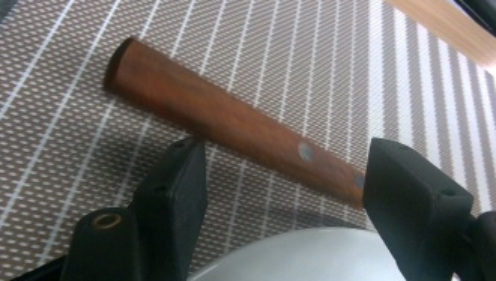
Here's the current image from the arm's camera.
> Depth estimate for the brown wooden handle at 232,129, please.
11.6 centimetres
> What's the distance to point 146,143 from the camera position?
11.2 centimetres
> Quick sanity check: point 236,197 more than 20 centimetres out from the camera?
No
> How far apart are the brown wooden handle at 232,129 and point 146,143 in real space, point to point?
3.0 centimetres
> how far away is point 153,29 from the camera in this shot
13.1 centimetres
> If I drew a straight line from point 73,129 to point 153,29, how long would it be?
5.2 centimetres
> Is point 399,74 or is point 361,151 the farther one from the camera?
Point 399,74
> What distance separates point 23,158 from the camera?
9.4 centimetres
